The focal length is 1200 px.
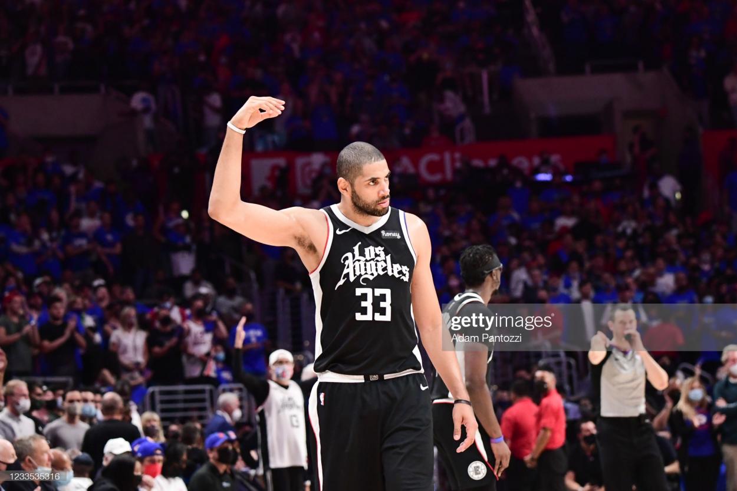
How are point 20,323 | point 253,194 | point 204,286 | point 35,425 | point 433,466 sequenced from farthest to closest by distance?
1. point 253,194
2. point 204,286
3. point 20,323
4. point 35,425
5. point 433,466

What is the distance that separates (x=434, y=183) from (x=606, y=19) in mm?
6245

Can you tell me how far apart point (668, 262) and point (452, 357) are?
13488 millimetres

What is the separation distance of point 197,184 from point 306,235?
14687 mm

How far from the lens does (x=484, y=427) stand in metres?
7.40

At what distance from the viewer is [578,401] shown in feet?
48.9

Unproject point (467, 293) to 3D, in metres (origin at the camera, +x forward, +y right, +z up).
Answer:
(7.61, 0.63, -0.30)

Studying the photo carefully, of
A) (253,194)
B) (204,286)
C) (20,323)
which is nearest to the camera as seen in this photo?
(20,323)

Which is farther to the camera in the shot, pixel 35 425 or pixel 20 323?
pixel 20 323

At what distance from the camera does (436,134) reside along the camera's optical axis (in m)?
22.2

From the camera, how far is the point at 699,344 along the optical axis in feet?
51.6

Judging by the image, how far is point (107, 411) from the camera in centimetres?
1082

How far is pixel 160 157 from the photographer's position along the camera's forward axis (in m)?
20.9

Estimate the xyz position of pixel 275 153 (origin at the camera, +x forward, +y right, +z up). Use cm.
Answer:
(2095, -163, 160)

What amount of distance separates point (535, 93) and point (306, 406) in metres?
13.0

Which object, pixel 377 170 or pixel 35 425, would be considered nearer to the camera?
pixel 377 170

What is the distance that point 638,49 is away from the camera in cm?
2481

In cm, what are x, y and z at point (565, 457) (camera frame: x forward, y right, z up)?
(1166, 191, -206)

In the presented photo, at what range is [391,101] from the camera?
73.4ft

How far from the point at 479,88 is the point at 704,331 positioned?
9621 mm

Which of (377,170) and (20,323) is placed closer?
(377,170)

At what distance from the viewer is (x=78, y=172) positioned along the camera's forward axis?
62.6ft

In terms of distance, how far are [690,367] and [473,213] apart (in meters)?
5.14
